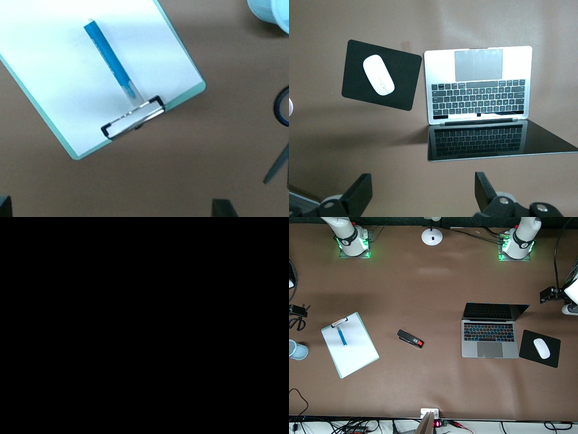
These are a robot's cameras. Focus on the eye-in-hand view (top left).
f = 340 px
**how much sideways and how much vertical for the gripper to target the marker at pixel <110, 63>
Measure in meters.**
0.022 m left, then 0.054 m up

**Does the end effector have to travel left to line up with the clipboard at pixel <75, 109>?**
yes

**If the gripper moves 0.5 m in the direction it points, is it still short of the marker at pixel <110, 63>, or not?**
no

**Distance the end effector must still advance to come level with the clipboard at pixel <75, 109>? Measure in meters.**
0.317 m

